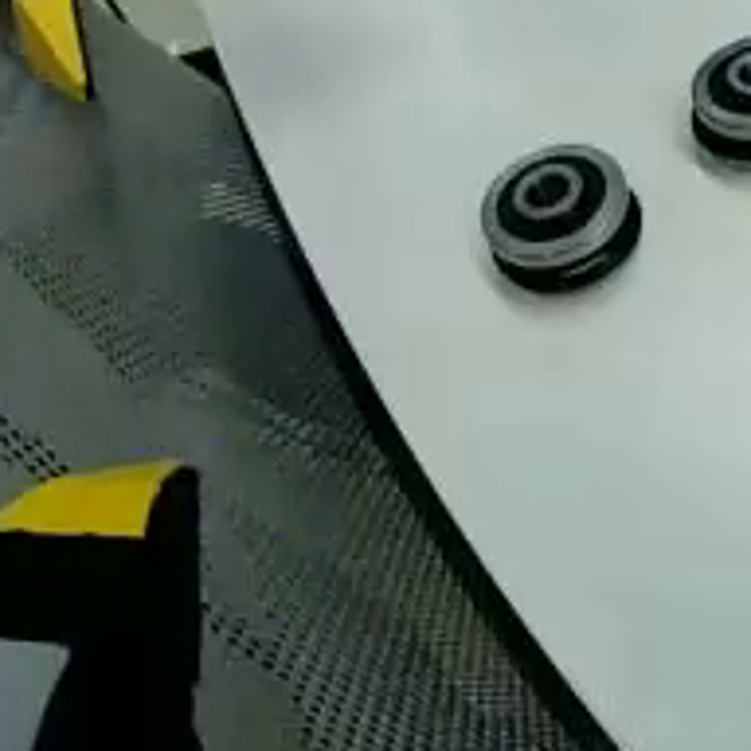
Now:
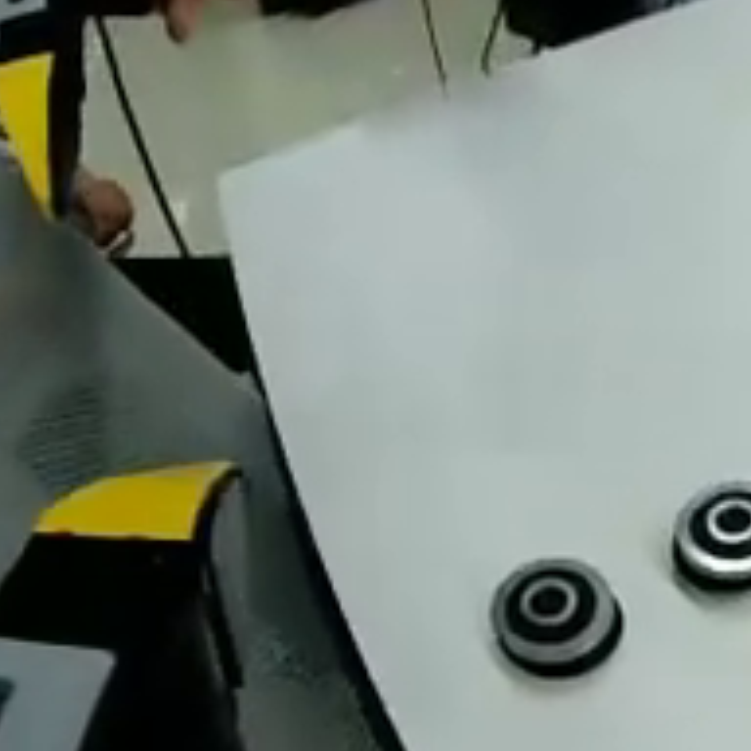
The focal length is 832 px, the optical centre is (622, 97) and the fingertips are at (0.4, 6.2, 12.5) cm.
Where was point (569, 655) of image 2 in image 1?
[574, 253]
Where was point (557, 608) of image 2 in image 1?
[558, 197]
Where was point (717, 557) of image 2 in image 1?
[743, 114]
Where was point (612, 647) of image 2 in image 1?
[625, 242]
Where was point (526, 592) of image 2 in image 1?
[520, 185]
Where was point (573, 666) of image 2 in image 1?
[580, 272]
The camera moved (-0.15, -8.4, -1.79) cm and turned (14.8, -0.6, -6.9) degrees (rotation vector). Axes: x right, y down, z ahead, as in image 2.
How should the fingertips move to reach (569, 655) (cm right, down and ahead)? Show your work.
Match in image 1: (574, 253)
Lens distortion: too large to triangulate
Depth by eye ≈ 22.3 cm
Right of the camera ≈ -1.7 cm
Down from the camera ≈ 17.9 cm
Offset = (right, down, depth) - fingertips = (-1.7, 17.9, 22.3) - (0.4, 6.2, 12.5) = (-2.1, 11.7, 9.8) cm
Between the fingers? no
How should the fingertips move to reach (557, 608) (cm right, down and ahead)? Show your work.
Match in image 1: (558, 197)
Lens distortion: too large to triangulate
Depth by eye ≈ 24.0 cm
Right of the camera ≈ -2.2 cm
Down from the camera ≈ 17.1 cm
Offset = (right, down, depth) - fingertips = (-2.2, 17.1, 24.0) - (0.4, 6.2, 12.5) = (-2.6, 10.9, 11.5) cm
Between the fingers? no
